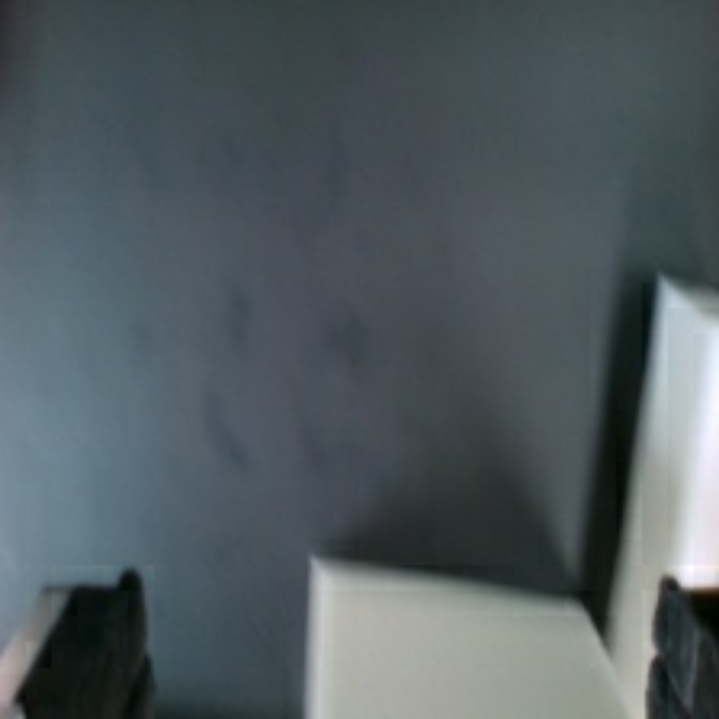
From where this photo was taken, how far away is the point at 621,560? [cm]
24.8 centimetres or so.
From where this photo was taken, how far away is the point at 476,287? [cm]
22.1 centimetres or so.
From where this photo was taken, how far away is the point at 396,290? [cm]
22.0 centimetres or so.
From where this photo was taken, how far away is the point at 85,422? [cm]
22.6 centimetres or so.
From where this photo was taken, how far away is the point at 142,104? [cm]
20.2 centimetres or so.
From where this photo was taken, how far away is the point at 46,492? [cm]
23.1 centimetres or so.
